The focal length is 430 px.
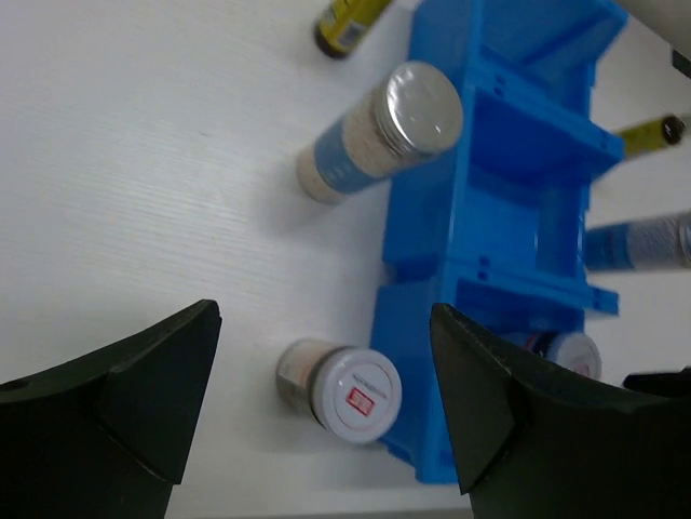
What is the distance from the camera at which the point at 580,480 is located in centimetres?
6.0

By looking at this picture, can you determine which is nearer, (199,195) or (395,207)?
(199,195)

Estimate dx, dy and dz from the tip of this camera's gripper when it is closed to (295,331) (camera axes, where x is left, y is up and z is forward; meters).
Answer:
(0.031, -0.041, 0.215)

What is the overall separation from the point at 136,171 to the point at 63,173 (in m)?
0.048

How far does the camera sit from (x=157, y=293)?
1.048 feet

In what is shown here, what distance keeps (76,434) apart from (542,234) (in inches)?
20.30

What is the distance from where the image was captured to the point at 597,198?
559 mm

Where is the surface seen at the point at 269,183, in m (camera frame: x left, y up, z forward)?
(0.058, 0.069, 0.365)

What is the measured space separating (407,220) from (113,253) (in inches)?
9.41

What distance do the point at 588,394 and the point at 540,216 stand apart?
482mm

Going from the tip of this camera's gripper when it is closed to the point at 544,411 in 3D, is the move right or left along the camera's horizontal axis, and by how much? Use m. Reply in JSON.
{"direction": "right", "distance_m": 0.038}

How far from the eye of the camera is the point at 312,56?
1.293 ft

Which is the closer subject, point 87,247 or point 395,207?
point 87,247

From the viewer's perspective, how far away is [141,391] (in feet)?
0.306

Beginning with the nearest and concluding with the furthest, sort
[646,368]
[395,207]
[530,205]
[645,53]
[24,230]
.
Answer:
1. [24,230]
2. [395,207]
3. [530,205]
4. [646,368]
5. [645,53]

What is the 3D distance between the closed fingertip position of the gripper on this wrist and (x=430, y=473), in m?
0.189

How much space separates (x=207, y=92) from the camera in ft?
1.144

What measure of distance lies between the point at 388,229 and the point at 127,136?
23.4 centimetres

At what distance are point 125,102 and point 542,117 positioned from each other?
1.117 feet

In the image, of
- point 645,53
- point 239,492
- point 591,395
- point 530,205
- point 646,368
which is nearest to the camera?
point 591,395

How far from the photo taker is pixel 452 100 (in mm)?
266

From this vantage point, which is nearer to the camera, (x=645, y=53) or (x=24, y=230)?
(x=24, y=230)

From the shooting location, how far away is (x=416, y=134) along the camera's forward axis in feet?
0.826

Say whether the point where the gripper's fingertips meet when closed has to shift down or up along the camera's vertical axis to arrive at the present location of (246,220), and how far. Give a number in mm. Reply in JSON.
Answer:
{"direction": "up", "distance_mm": 53}

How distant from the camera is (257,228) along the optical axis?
357 mm

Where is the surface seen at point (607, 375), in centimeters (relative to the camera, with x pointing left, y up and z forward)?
(-34.5, -14.3, 53.6)

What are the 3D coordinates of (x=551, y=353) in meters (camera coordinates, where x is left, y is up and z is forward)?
(-0.187, -0.078, 0.368)
